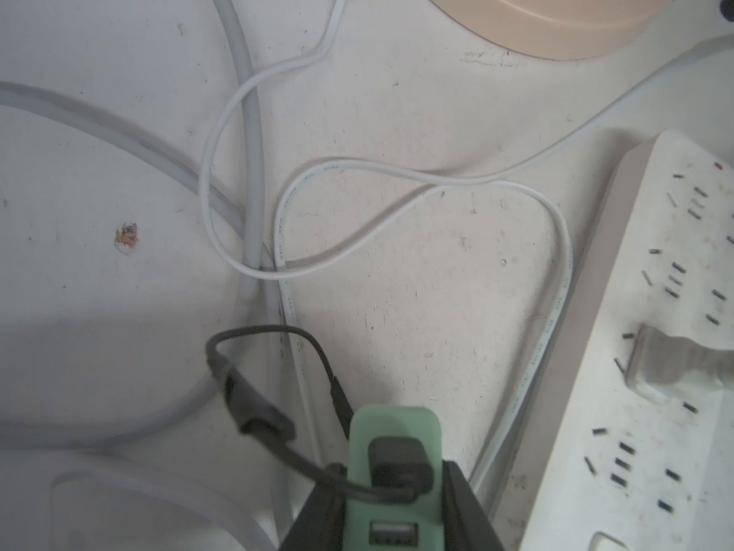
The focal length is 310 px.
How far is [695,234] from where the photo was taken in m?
0.155

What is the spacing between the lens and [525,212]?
173 mm

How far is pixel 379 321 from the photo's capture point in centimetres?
14.8

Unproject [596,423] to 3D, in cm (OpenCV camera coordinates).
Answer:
(9.5, 5.8, 13.1)

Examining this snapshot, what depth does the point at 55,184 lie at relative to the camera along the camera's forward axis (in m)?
0.132

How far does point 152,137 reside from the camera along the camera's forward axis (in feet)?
0.470

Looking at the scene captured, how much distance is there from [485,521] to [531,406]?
9.7 cm

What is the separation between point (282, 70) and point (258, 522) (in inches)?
7.75

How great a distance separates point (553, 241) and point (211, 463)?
0.643 feet

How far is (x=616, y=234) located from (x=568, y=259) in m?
0.023

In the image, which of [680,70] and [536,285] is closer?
[536,285]

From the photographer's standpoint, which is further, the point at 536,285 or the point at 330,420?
the point at 536,285

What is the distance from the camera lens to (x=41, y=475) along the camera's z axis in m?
0.113

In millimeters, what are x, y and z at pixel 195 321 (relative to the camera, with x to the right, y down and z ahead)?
(-76, 19, 133)

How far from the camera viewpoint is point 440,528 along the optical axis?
0.077 m

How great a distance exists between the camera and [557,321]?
0.523ft

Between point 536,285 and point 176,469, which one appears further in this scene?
point 536,285

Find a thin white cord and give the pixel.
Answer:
(566, 267)
